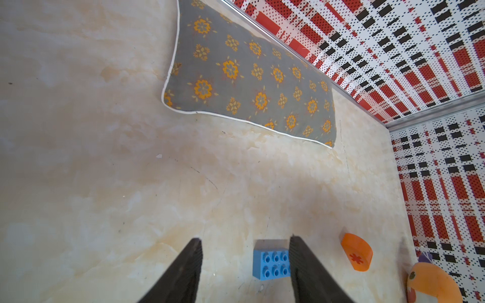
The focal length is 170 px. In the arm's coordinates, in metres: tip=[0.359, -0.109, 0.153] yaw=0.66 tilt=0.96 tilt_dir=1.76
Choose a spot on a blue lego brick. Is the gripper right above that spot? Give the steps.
Blue lego brick: at (270, 260)
Where the gripper would land: (182, 230)
Gap right in the picture ≈ 0.119 m
Gap up in the picture ≈ -0.039 m
Picture right, in the arm's axes = (cos(yaw), sin(yaw)) = (cos(0.66), sin(0.66)) = (0.790, 0.613)
Picture up, in the arm's axes = (-sin(yaw), cos(yaw)) = (-0.613, 0.790)
Move = gap right * picture right + gap up * picture up = 0.119 * (0.790, 0.613) + (-0.039) * (-0.613, 0.790) = (0.118, 0.042) m
New position = tip + move = (0.359, -0.109) + (0.118, 0.042) = (0.477, -0.067) m
Length of the move = sqrt(0.118^2 + 0.042^2) = 0.125 m
Lined up (within 0.02 m)? 0.125 >= 0.02, so no
